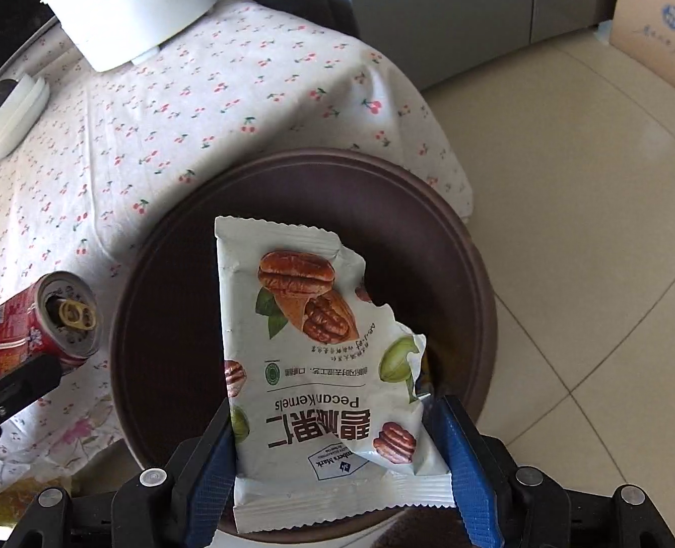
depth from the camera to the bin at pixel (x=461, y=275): 19.8 cm
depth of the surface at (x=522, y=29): 53.4 cm
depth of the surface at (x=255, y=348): 9.1 cm
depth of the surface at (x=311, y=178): 26.5 cm
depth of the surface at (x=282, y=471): 8.7 cm
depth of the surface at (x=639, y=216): 41.4 cm
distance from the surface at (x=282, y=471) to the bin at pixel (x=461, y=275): 15.0 cm
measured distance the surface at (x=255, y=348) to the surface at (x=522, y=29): 78.5 cm
